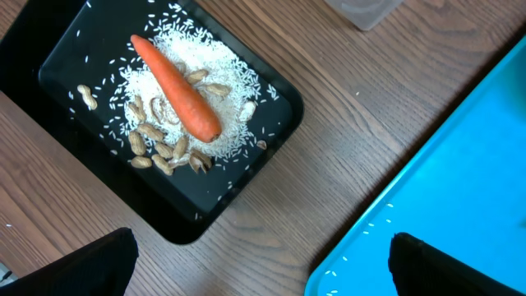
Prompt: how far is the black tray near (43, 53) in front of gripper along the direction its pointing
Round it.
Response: 23 centimeters

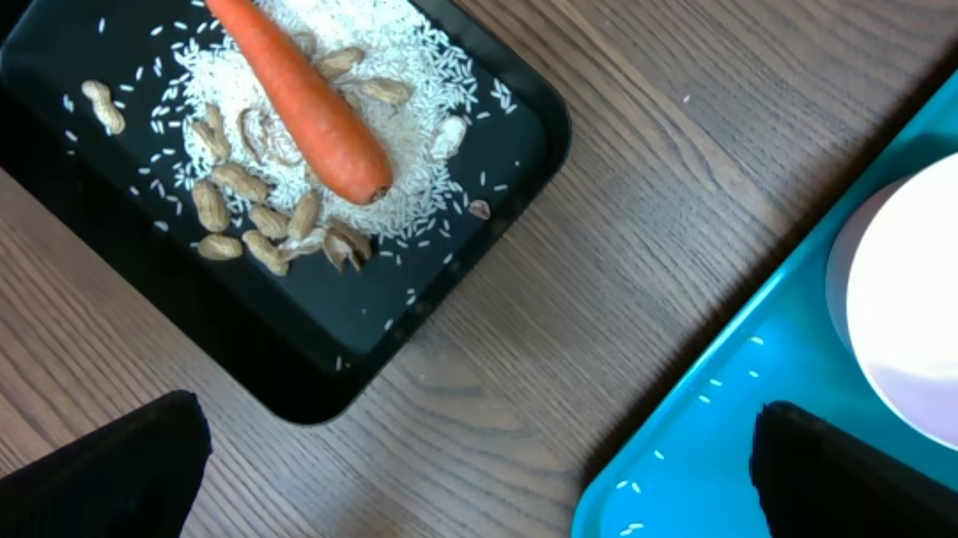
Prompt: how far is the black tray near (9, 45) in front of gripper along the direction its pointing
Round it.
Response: 23 centimeters

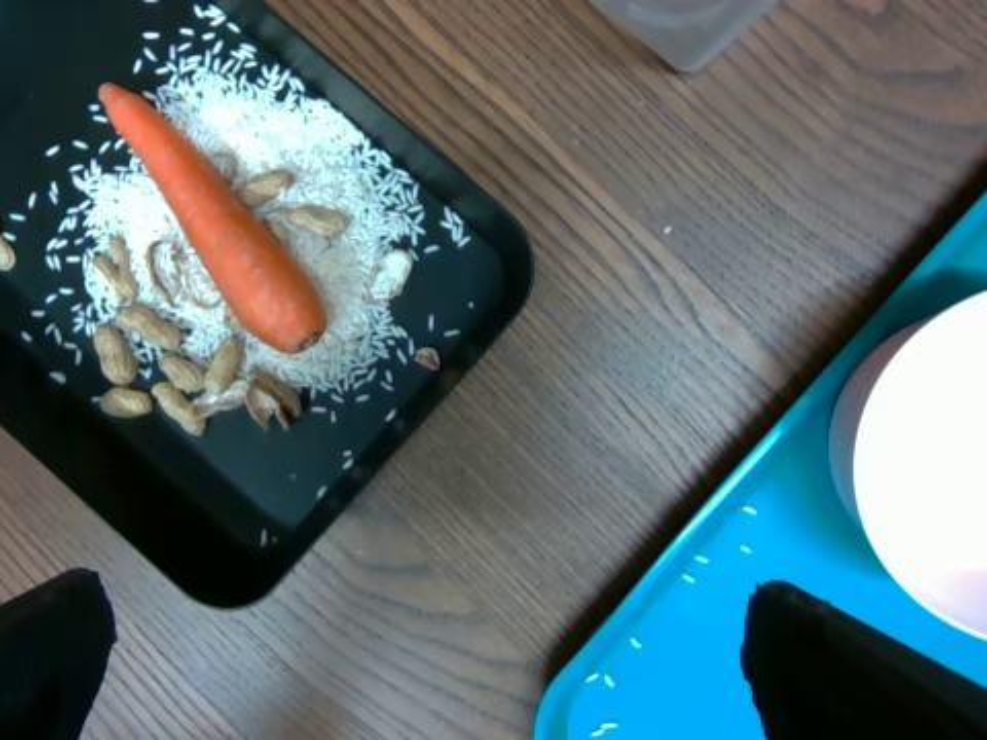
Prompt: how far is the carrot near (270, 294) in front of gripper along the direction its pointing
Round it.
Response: 16 centimeters

